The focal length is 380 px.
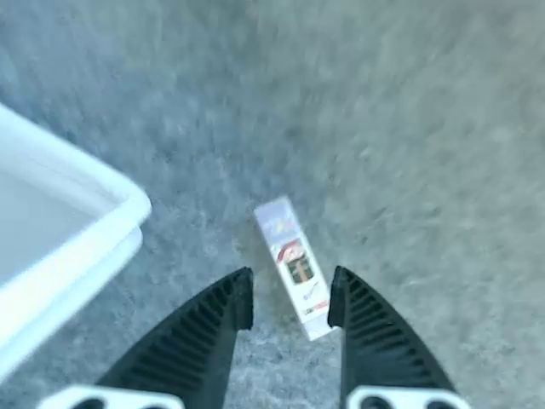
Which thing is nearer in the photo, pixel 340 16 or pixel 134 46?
pixel 134 46

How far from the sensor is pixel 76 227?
0.162 m

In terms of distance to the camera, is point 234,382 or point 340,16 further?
point 340,16

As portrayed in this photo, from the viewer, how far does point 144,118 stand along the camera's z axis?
17.4 centimetres

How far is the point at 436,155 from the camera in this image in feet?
0.644

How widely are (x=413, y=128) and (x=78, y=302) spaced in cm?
17.2

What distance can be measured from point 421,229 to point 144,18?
0.549ft

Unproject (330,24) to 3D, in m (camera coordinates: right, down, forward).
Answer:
(0.025, -0.093, 0.199)

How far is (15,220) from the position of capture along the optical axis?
15.9 centimetres

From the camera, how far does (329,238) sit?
18.0 centimetres

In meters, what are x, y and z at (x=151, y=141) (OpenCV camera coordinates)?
(-0.059, -0.028, 0.173)

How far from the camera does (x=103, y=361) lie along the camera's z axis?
0.511ft

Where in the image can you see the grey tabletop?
[409, 127]

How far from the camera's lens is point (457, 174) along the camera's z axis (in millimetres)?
197

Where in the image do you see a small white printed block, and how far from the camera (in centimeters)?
(293, 256), 16.0 centimeters

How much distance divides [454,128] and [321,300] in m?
0.116

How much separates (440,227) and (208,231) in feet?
0.370

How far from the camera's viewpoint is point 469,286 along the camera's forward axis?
0.187m
